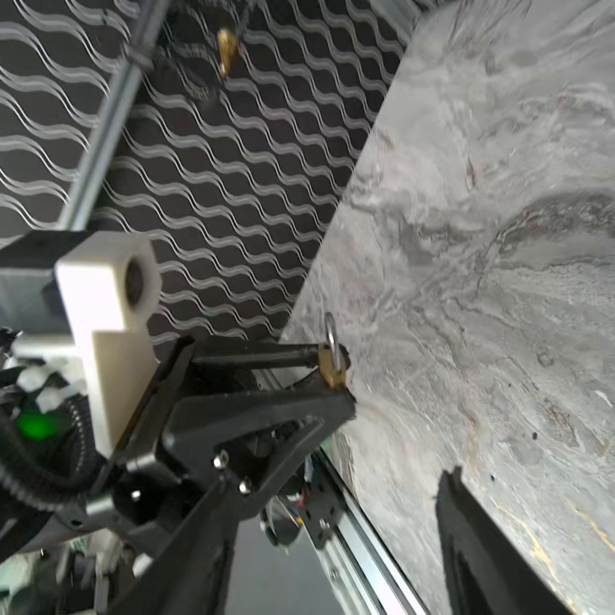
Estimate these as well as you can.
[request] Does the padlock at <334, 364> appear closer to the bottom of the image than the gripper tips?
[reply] no
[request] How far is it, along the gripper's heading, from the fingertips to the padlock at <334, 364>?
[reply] 0.073 meters
